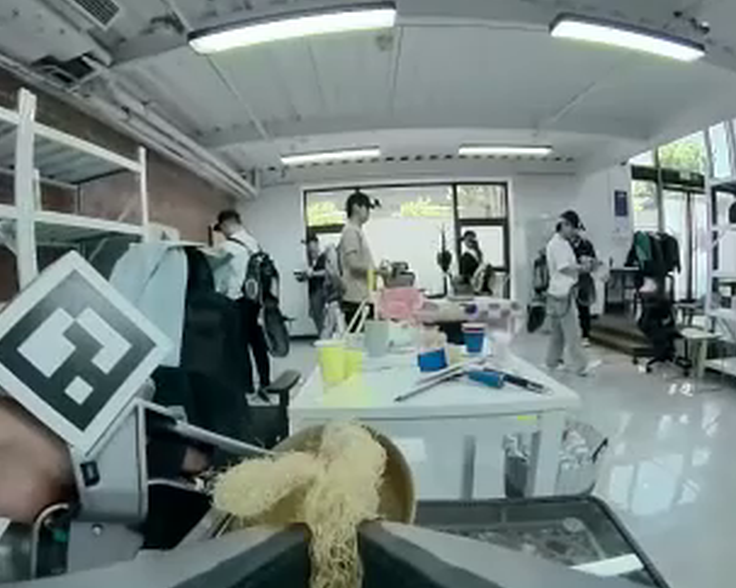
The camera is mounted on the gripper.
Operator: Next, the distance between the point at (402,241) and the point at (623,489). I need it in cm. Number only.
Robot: 390.3
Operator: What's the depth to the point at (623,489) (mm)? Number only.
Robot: 1490
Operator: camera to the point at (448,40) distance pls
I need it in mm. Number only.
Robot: 2642
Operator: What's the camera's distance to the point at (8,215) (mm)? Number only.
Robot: 1116
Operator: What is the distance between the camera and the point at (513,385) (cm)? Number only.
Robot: 77.8
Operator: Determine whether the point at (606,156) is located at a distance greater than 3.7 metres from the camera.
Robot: Yes.
